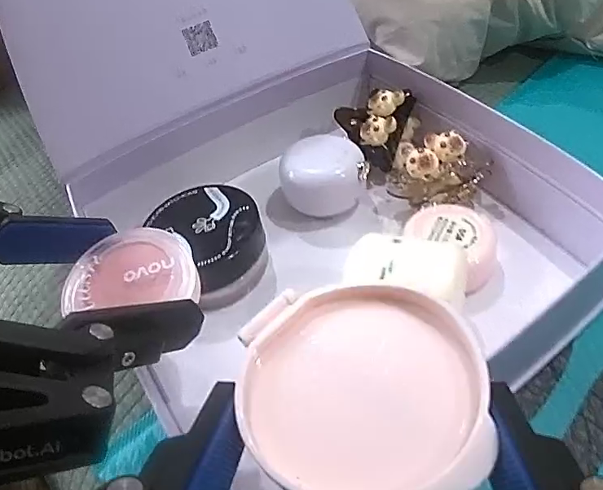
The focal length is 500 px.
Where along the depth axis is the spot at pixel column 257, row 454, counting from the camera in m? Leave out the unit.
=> 0.10
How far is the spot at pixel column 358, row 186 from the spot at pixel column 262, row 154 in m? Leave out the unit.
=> 0.09
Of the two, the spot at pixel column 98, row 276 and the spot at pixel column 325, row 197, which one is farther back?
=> spot at pixel column 325, row 197
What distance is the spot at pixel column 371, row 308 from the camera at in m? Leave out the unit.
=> 0.12
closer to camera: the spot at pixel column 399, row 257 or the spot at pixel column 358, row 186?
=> spot at pixel column 399, row 257
